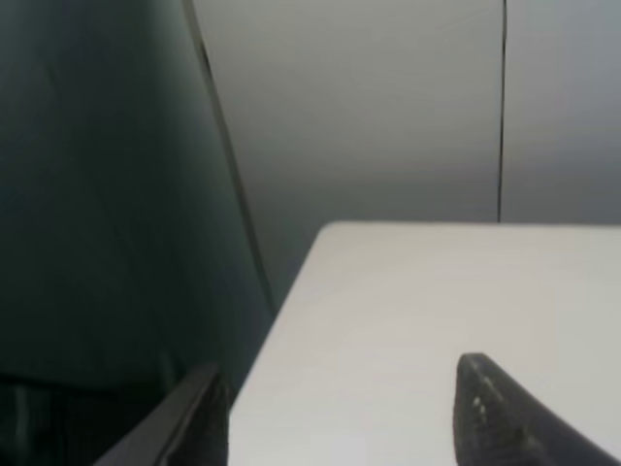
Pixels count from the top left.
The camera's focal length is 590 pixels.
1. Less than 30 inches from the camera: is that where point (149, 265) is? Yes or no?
no
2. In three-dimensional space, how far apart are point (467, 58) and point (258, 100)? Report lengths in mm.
About 298 millimetres.
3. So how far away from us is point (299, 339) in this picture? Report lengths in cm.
I'd say 66.0 centimetres.
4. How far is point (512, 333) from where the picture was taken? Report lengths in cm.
Close to 63.7 centimetres.
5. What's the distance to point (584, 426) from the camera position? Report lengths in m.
0.521 metres from the camera.
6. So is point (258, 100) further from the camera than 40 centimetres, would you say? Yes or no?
yes
